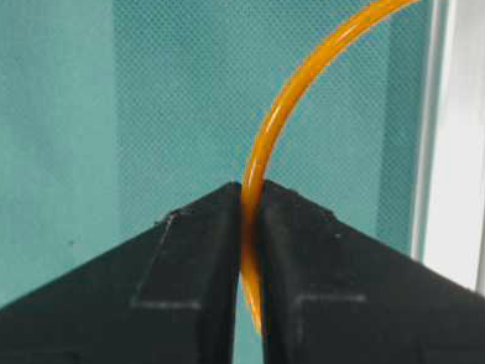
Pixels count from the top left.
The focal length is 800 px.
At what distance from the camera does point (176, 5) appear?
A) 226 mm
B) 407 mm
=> A)
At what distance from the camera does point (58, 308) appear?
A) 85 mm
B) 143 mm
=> A)
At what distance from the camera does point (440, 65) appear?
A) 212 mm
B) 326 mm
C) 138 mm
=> A)
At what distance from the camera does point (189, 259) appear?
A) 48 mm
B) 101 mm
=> B)
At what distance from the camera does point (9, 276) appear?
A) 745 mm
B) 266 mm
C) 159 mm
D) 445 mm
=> B)
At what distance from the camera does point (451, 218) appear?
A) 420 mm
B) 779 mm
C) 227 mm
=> C)
